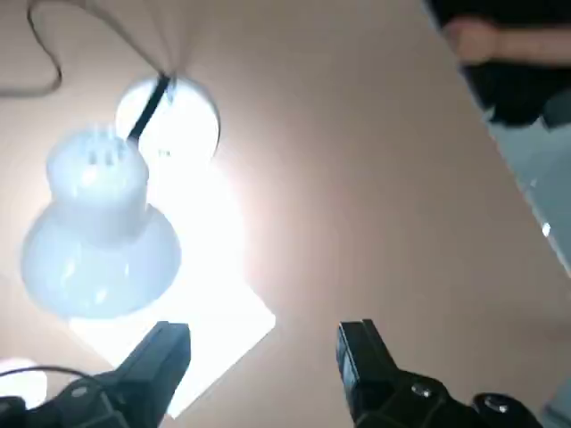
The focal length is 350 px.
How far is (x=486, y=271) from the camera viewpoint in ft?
2.186

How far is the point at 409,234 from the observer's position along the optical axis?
0.612 metres

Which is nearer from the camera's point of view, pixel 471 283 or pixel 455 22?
pixel 471 283

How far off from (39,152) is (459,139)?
661mm

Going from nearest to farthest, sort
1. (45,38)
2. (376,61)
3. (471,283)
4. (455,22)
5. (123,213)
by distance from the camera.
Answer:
(123,213)
(45,38)
(376,61)
(471,283)
(455,22)

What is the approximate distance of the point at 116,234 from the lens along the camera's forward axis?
210 millimetres

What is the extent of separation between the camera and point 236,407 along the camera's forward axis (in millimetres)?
563

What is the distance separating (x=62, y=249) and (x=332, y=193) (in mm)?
415

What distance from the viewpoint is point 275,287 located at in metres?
0.557

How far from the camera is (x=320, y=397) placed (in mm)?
601

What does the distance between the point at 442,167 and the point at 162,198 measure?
1.557 ft

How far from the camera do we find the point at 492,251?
66.4 cm

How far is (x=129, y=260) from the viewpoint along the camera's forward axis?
0.231 m

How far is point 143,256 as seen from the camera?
23.8cm

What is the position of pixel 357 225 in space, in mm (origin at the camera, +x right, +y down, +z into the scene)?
(116, 13, 583)

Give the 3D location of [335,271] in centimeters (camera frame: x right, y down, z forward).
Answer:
(7.9, 9.1, 58.1)

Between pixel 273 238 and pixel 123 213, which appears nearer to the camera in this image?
pixel 123 213

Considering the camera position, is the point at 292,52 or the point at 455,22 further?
the point at 455,22

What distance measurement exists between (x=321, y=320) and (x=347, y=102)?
0.363 m

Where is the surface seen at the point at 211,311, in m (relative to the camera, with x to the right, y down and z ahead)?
(-0.120, 0.146, 0.534)

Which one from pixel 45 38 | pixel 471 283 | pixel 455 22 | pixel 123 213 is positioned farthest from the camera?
pixel 455 22

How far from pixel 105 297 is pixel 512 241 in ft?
2.362

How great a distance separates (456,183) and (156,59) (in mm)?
535
